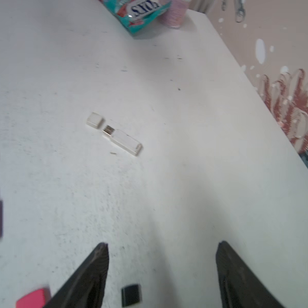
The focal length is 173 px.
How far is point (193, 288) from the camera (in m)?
0.194
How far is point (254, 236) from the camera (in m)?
0.257
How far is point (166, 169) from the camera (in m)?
0.251
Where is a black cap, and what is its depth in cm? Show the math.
Position in the image: (131, 294)
Edge pixels: (121, 296), (141, 294)
Apparent span = √((141 - 121)² + (296 - 294)²) = 20 px
Physical span ≈ 1.9 cm
Distance = focal length · physical span / apparent span = 173 · 1.9 / 20 = 16.4 cm
